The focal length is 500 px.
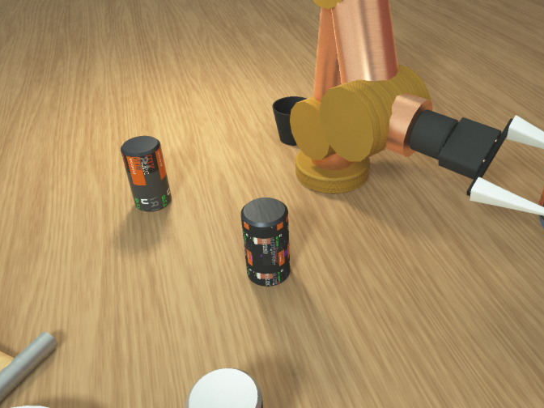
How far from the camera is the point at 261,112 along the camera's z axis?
120.6cm

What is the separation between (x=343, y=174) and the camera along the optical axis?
0.918 metres

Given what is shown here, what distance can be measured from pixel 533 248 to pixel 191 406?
594 mm

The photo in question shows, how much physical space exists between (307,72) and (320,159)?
1.855ft

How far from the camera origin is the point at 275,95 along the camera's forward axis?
1277mm

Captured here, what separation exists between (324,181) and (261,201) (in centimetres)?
22.8

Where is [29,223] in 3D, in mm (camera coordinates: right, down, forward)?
(-423, 33, 904)

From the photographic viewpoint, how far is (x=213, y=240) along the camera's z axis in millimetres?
841

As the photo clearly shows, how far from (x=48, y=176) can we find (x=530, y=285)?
35.06 inches

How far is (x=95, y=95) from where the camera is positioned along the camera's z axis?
1.315 m

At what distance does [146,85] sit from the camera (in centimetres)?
135.5

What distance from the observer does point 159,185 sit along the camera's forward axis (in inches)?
34.86

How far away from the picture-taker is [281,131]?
1.063 meters

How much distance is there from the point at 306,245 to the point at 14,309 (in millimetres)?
441

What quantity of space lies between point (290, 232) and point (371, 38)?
13.24 inches

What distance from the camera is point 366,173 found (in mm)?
937

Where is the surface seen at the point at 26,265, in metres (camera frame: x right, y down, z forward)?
(-0.387, 0.098, 0.816)

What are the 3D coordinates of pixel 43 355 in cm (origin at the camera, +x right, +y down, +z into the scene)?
(-29.1, 19.4, 65.8)
